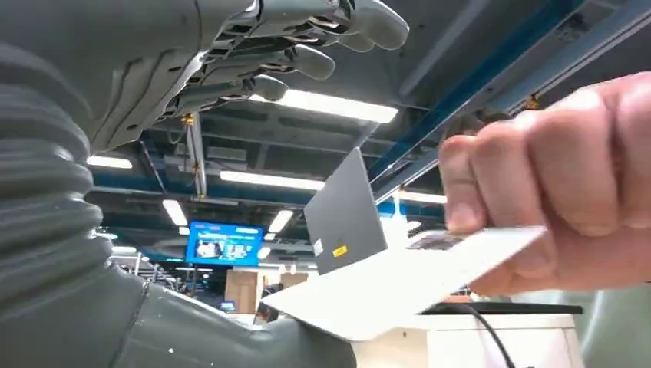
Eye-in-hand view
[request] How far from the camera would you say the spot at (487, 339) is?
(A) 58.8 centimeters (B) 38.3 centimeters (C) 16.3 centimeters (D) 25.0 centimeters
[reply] B
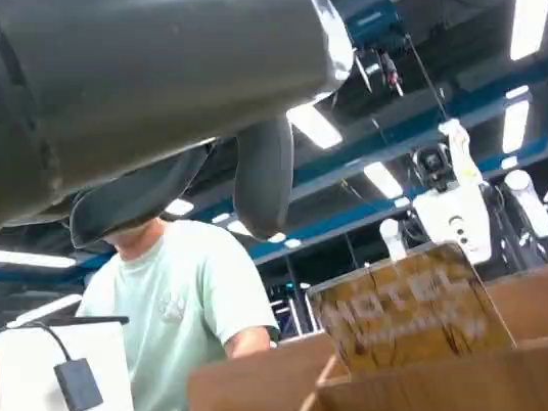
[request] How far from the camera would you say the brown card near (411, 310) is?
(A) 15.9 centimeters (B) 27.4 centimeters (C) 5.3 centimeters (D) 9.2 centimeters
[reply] A
